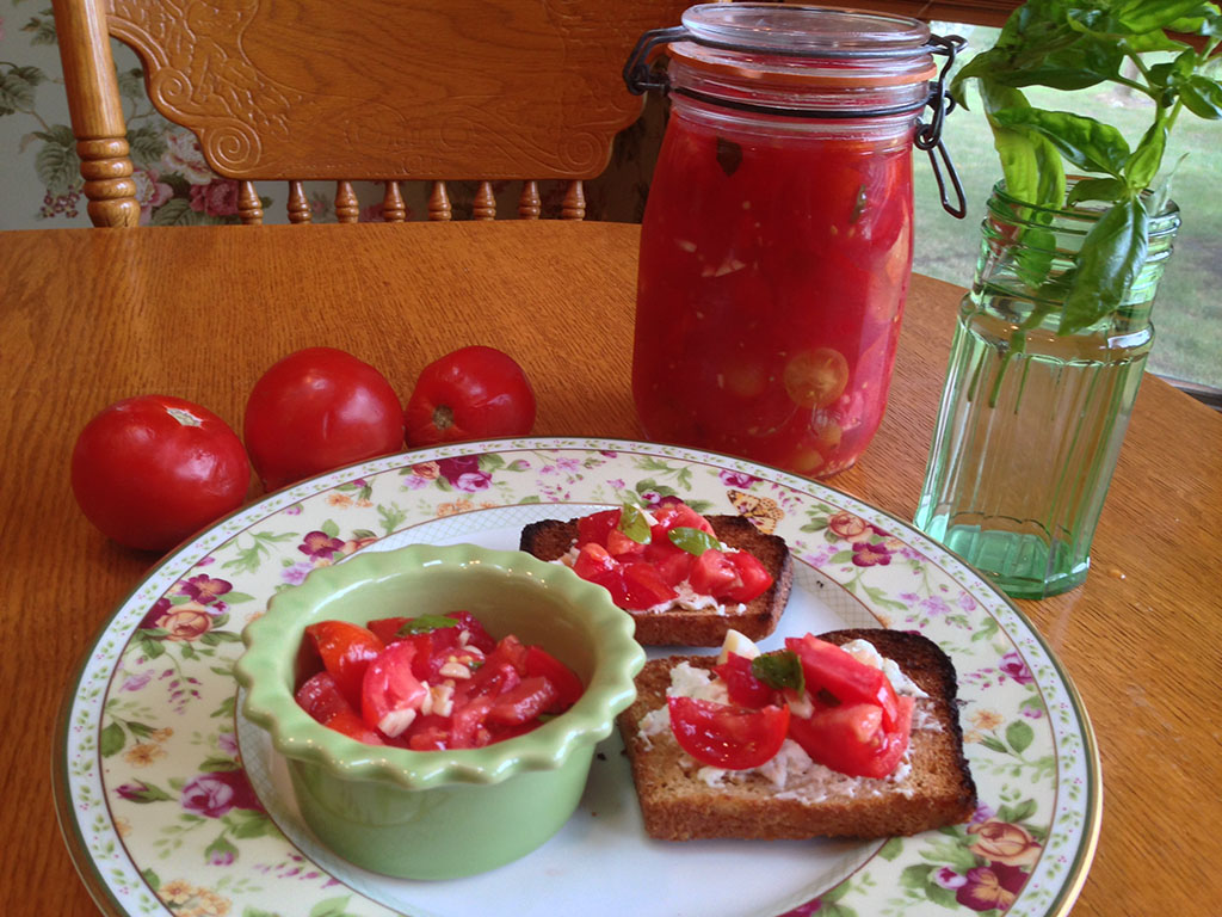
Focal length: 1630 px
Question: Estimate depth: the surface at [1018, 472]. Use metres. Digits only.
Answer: 0.575

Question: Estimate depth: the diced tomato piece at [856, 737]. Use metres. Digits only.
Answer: 0.462

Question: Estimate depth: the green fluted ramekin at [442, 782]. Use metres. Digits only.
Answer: 0.423

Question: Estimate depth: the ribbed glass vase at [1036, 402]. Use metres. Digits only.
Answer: 0.561

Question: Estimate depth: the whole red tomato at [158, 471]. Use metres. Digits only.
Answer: 0.554

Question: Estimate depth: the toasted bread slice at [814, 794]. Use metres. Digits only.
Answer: 0.458

